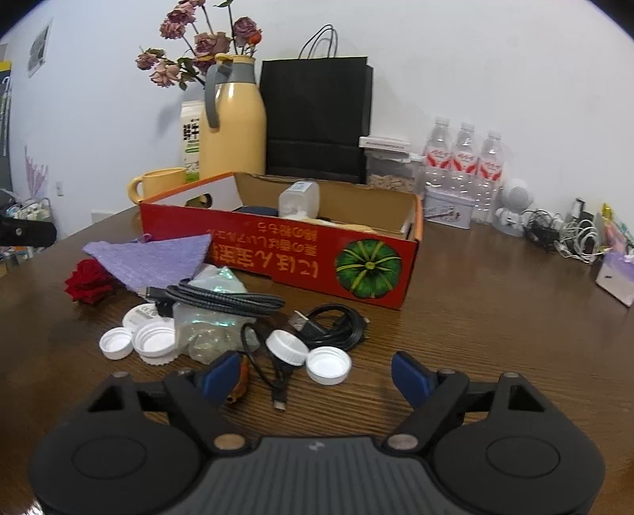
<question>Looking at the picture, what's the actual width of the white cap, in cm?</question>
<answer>3.1</answer>
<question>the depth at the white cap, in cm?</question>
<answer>19.2</answer>
